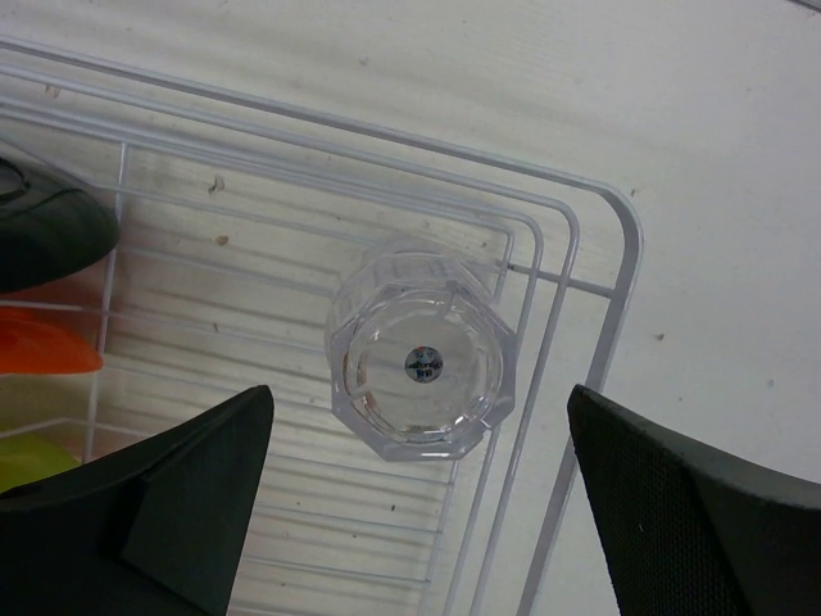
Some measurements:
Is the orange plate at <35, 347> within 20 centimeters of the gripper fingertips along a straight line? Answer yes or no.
yes
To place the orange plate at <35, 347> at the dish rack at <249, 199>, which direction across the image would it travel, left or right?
right
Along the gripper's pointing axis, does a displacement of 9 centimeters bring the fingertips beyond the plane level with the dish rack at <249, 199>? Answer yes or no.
no
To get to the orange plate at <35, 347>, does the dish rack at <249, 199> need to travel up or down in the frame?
down
